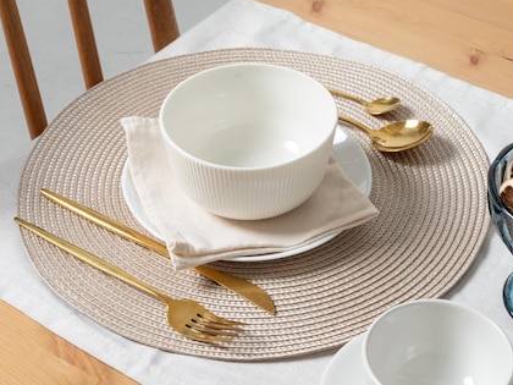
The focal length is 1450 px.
true distance the woven beige placemat at (297,284) to the gold fork at (177,307) = 9.3 cm
object length the woven beige placemat = 36.9 cm
the white linen napkin size along longest axis = 18.4 cm
estimated 3D distance, the gold knife at (160,249) to the white linen napkin at (221,231) = 5.0 cm
the white plate at (340,152) maximum length = 19.7 cm
